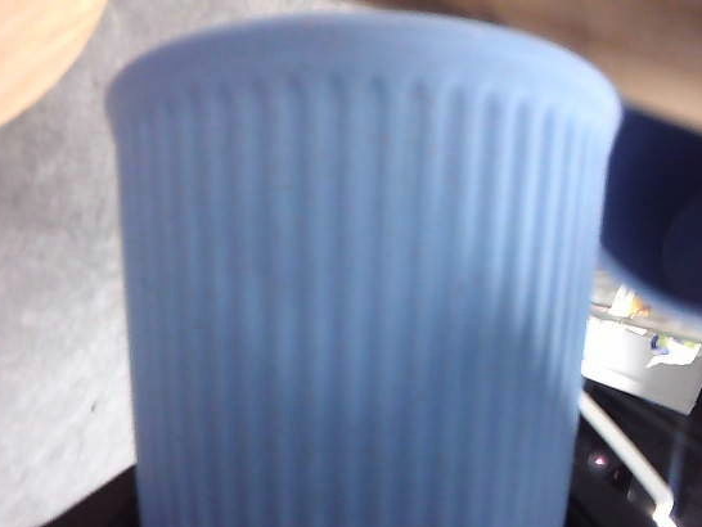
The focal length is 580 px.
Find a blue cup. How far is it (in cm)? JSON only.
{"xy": [361, 193], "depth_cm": 5.8}
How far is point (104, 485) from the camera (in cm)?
9.7
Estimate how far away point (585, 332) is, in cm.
7.6
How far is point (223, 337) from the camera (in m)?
0.062
